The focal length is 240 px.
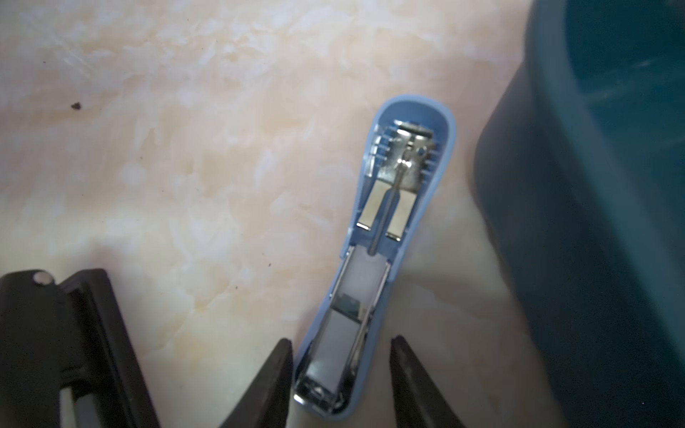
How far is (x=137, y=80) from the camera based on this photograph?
0.150m

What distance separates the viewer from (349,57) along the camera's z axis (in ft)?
0.447

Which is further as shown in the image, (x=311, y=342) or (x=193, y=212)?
(x=193, y=212)

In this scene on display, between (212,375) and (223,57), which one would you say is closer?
(212,375)

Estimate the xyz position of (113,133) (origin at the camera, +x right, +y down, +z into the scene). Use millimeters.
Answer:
(-134, -45, 141)

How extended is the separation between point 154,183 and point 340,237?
0.106m

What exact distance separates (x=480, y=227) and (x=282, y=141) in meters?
0.104

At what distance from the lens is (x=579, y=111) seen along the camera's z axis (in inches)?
1.80

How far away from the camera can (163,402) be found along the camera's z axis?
103 millimetres

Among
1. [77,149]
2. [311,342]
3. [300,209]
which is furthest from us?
[77,149]

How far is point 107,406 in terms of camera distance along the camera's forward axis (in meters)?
0.095

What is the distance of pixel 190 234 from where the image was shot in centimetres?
12.0

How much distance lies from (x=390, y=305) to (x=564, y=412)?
68 mm

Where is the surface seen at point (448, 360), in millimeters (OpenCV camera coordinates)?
(43, 54, 95)

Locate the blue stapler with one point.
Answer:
(374, 282)

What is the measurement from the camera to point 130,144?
13.8cm

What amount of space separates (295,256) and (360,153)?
0.187 ft

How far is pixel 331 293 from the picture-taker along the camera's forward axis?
3.62 inches
